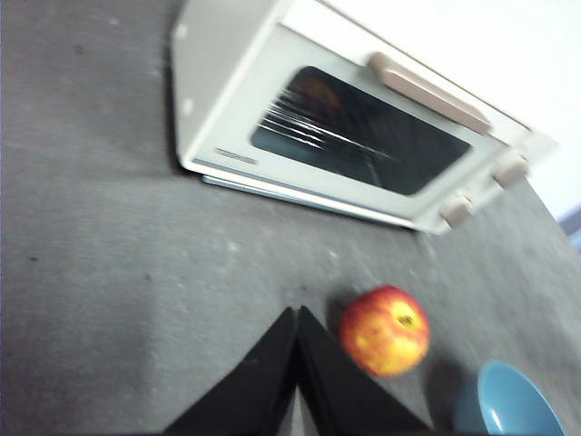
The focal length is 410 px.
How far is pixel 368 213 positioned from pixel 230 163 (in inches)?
7.34

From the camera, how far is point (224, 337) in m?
0.317

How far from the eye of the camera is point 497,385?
415mm

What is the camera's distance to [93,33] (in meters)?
0.447

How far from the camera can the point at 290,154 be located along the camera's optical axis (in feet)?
1.247

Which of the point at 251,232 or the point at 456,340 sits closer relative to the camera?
the point at 251,232

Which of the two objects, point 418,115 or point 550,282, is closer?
point 418,115

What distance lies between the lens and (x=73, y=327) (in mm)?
261

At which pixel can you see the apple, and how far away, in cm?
(386,330), 34.0 cm

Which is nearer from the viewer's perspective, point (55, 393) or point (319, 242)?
point (55, 393)

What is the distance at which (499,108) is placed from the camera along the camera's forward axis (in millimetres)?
381

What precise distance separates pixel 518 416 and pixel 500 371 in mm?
56

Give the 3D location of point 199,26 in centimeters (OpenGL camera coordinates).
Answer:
(-9.2, 18.1, -39.1)

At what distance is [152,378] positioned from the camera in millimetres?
269

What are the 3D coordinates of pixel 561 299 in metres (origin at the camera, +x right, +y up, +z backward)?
(0.473, -0.145, -0.743)

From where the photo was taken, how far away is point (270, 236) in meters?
0.412

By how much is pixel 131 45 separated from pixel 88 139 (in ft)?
0.565

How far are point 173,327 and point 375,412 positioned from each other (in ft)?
0.839
